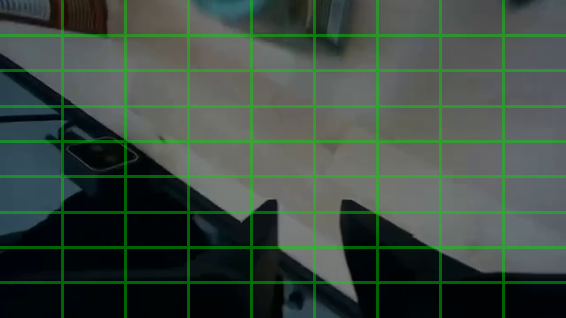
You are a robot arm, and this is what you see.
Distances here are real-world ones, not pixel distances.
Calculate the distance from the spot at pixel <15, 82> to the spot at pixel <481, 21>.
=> 0.453 metres.
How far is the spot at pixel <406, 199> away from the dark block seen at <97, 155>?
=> 0.248 metres.
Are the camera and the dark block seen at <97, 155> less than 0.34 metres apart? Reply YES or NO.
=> YES.
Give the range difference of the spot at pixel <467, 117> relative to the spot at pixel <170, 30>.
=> -0.066 metres.
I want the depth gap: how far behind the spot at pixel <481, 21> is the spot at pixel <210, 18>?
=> 0.063 metres.
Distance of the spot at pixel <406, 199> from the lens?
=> 0.190 metres.
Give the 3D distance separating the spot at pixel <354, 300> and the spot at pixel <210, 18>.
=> 0.244 metres.
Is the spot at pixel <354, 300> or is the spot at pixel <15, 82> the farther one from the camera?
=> The spot at pixel <15, 82>.
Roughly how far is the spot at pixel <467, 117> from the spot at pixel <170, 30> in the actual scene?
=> 0.225 metres.
